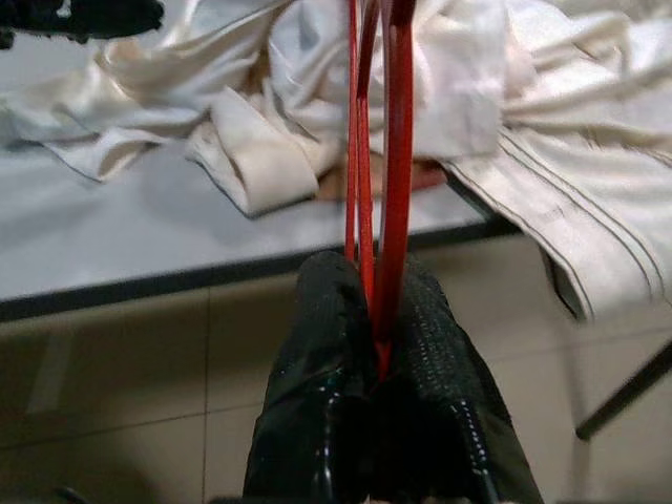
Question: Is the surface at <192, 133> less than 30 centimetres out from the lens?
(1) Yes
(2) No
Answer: 1

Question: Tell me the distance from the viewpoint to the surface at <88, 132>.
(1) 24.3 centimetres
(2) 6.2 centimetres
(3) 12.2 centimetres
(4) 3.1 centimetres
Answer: 1

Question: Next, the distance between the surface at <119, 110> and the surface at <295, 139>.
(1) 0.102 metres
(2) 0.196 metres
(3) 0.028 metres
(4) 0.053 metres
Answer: 1

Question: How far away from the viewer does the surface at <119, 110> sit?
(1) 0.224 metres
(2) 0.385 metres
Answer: 1

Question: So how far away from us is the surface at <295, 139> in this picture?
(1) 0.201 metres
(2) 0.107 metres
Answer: 1

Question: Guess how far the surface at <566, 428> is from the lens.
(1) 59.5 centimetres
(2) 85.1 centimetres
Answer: 2

